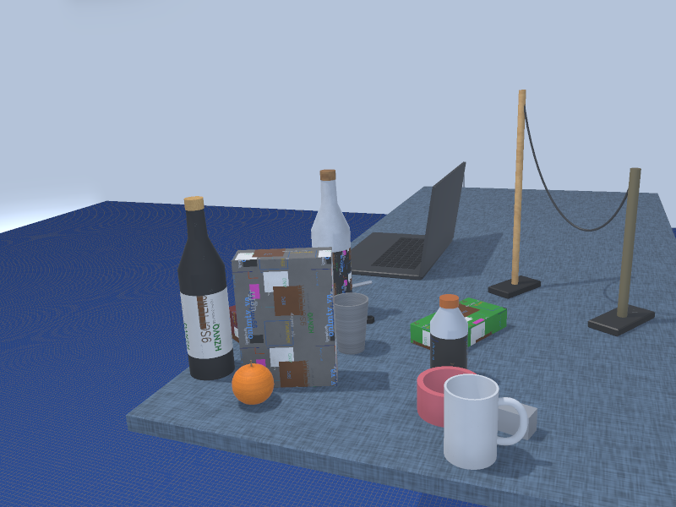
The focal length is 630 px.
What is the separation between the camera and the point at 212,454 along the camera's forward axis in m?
2.32

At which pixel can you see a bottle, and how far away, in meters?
(449, 335), 0.966 meters

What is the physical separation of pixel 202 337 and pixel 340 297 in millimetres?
260

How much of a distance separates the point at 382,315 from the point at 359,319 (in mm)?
195

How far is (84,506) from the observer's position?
207.1 cm

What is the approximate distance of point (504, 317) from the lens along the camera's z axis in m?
1.20

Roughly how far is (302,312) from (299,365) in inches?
3.59

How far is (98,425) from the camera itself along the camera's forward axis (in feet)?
8.35

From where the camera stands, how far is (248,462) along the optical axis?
7.421 feet

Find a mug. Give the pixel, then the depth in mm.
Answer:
[476, 421], 775 mm

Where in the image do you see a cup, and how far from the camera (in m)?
(351, 322), 1.097 m

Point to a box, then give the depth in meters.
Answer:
(287, 313), 0.981 meters

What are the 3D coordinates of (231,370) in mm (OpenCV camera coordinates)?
(-180, 199, 1075)

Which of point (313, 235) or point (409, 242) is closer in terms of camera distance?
point (313, 235)

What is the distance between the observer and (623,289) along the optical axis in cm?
117.5

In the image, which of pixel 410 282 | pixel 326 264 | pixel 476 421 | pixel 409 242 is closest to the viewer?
pixel 476 421

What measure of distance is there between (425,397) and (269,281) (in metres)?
0.29

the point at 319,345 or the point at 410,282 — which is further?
the point at 410,282

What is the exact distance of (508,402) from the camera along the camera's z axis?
0.79 metres

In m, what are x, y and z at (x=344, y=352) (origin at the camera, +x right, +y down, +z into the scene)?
(0.011, 0.177, 1.125)

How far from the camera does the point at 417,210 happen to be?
2161mm
